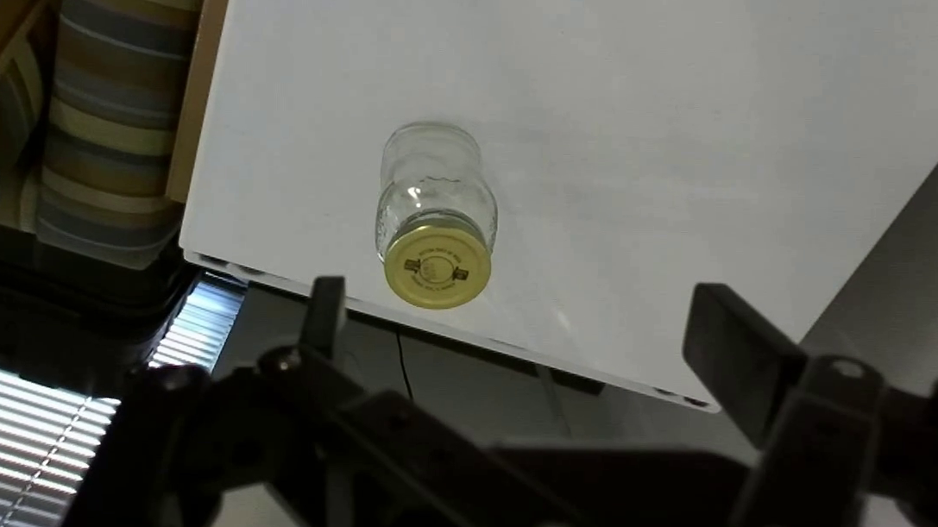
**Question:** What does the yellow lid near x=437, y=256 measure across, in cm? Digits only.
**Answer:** 6.5

